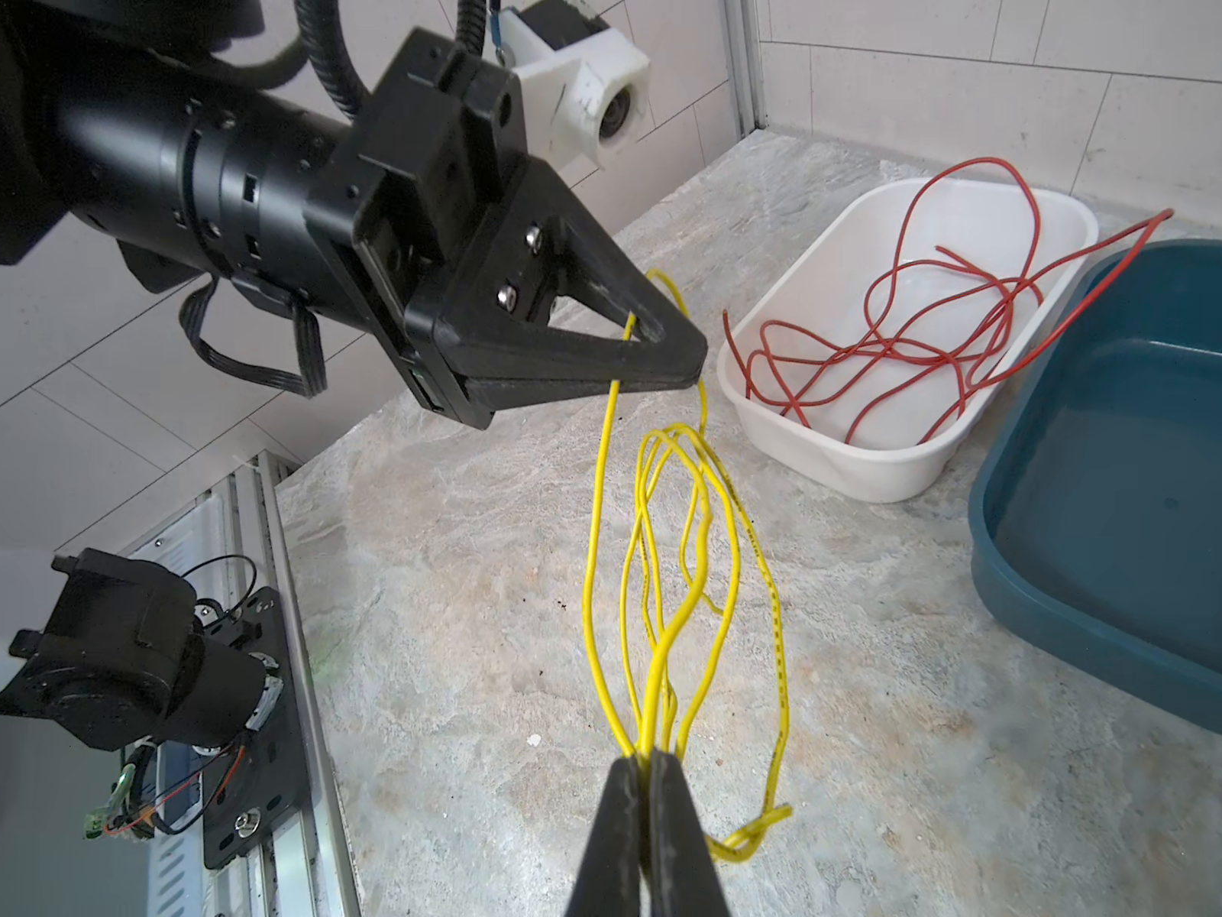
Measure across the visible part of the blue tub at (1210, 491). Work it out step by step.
Actual size ≈ 25.0 cm
Edges: (1187, 238), (1187, 720)
Apparent size = 720 - 238 = 482 px
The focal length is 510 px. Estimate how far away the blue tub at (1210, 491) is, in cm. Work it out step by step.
Distance from the camera = focal length × actual size / apparent size = 510 × 25.0 / 482 = 26.5 cm
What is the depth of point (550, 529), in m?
0.41
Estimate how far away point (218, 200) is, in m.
0.15
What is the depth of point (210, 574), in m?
0.50
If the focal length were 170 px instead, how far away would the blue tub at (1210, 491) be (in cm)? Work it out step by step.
Distance from the camera = focal length × actual size / apparent size = 170 × 25.0 / 482 = 8.8 cm
